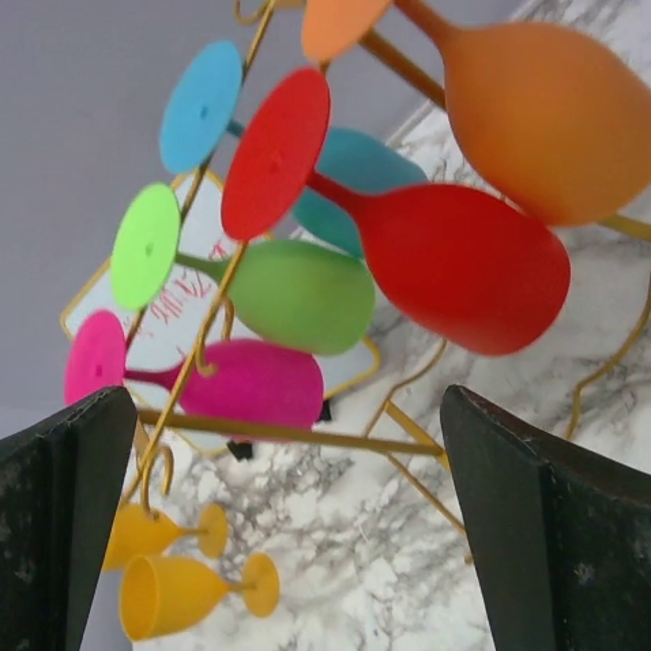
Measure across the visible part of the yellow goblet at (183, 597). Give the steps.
Actual size ≈ 18.3 cm
Edge pixels: (120, 599), (277, 595)
Apparent size = sqrt((277 - 120)^2 + (599 - 595)^2) = 157 px
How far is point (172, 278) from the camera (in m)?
0.587
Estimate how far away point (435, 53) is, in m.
0.585
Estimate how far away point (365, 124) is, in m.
0.644
